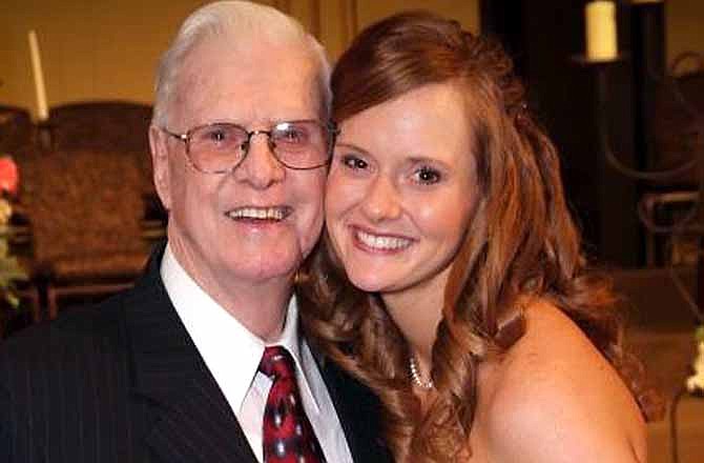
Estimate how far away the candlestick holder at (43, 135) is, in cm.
713.1
